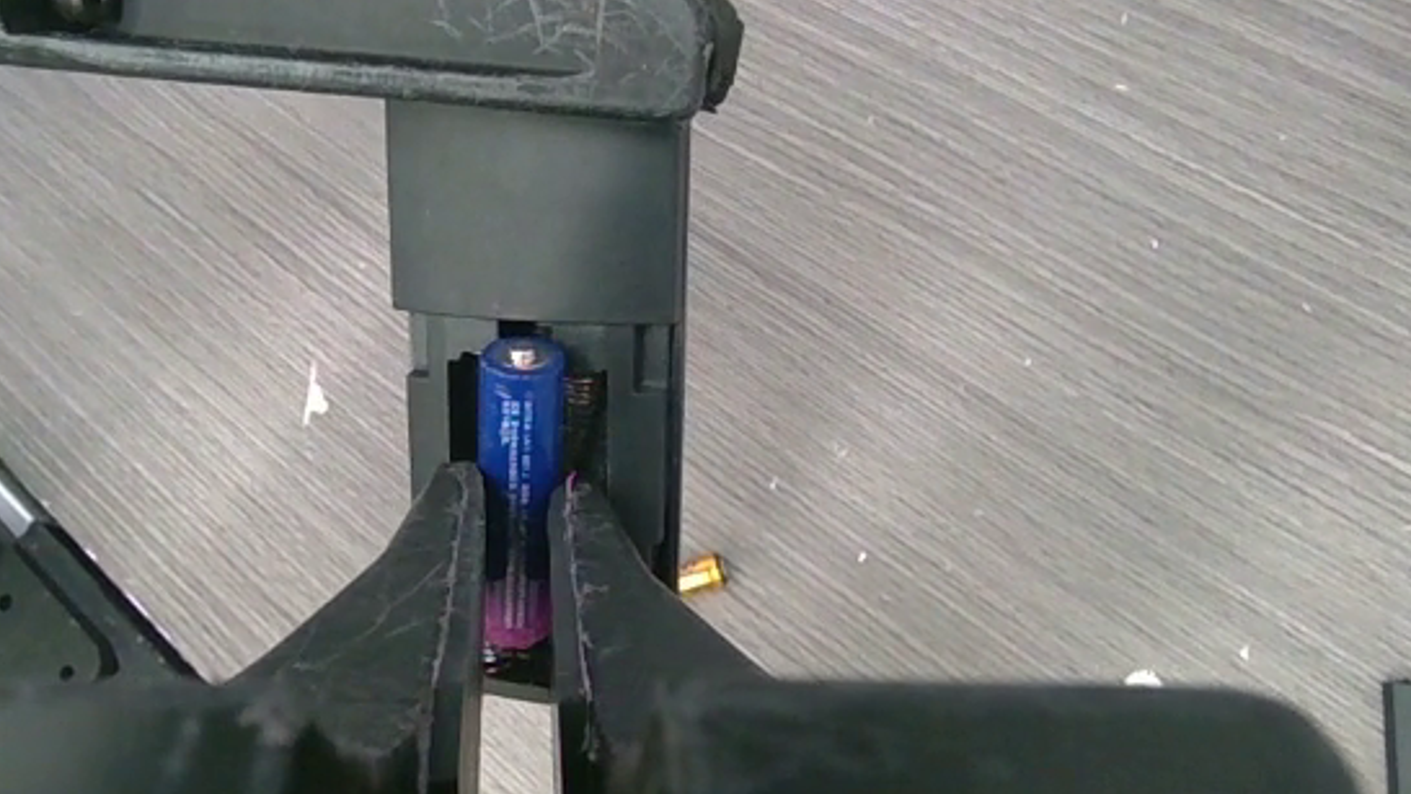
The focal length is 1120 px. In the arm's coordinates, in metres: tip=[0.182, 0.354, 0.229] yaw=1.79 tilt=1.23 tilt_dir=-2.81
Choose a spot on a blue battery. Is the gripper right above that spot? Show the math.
Blue battery: at (523, 407)
Where the gripper would land: (744, 649)
Error right in the image ~ 0.005 m (as if seen from straight overhead; perspective puts the point's pixel left of the landing spot)
Error up in the image ~ 0.009 m
Image right, in the arm's axes = (cos(yaw), sin(yaw)) = (cos(1.79), sin(1.79)) = (-0.217, 0.976)
Image up, in the arm's axes = (-sin(yaw), cos(yaw)) = (-0.976, -0.217)
Move = error right * image right + error up * image up = 0.005 * (-0.217, 0.976) + 0.009 * (-0.976, -0.217) = (-0.010, 0.003) m
Goal = tip + move = (0.182, 0.354) + (-0.010, 0.003) = (0.172, 0.357) m
Length of the move = sqrt((-0.010)**2 + 0.003**2) = 0.010 m
Lined up (within 0.02 m)? 0.010 < 0.02, so yes
